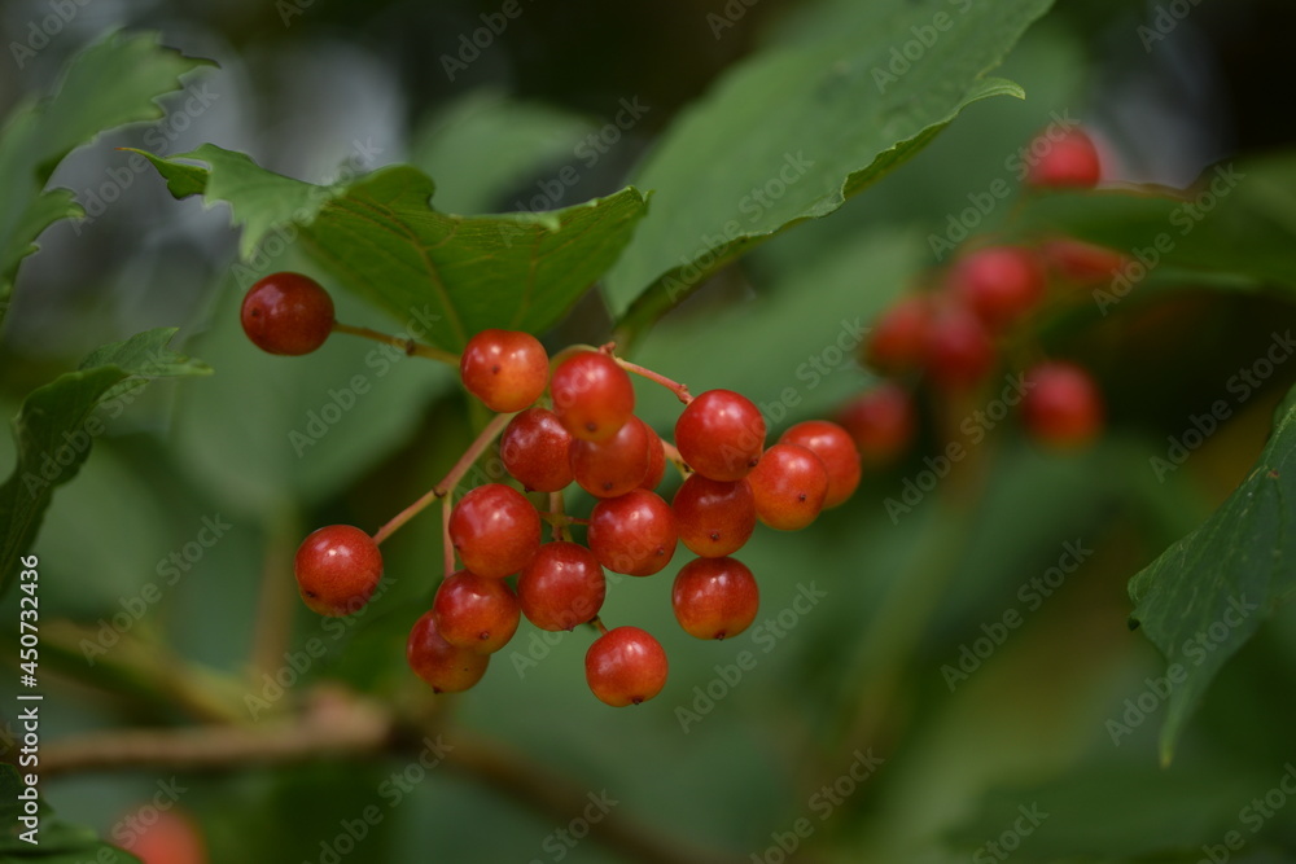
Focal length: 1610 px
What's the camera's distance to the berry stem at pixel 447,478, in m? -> 0.160
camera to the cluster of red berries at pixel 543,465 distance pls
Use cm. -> 15.0
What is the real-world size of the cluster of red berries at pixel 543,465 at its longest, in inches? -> 2.3
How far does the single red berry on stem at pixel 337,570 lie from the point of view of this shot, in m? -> 0.155
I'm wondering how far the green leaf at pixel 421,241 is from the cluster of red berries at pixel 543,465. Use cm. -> 2.5
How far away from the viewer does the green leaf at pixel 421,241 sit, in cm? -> 15.5
